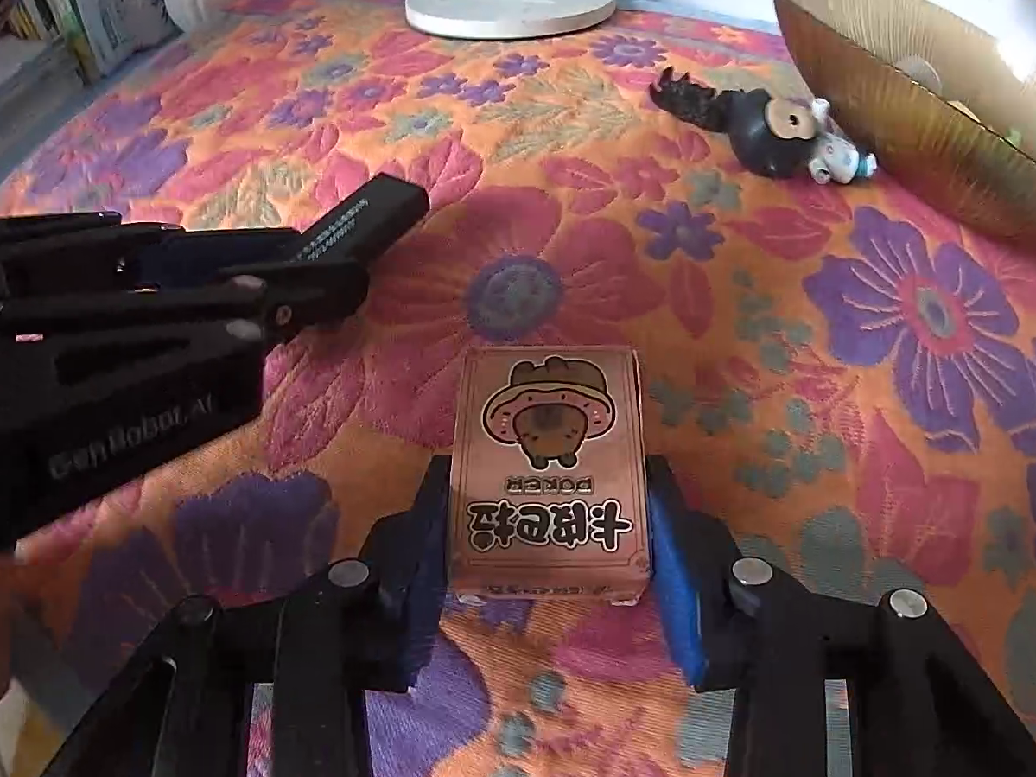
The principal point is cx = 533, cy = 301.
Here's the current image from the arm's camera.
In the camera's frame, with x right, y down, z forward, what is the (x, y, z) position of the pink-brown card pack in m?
(0.001, 0.028, 0.103)

